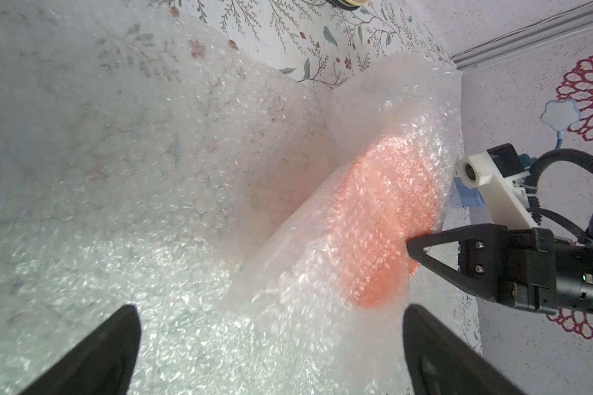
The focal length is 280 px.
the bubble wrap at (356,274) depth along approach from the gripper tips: 0.104 meters
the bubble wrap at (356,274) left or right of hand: right
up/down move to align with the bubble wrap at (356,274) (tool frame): down by 0.095 meters
